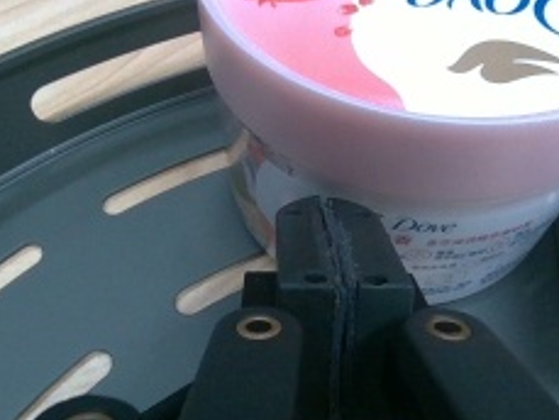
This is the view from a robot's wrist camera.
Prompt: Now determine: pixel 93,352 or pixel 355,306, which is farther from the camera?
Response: Pixel 93,352.

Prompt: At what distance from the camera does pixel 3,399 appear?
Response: 126 mm.

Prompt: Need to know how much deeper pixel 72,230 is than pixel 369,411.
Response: 68 mm.

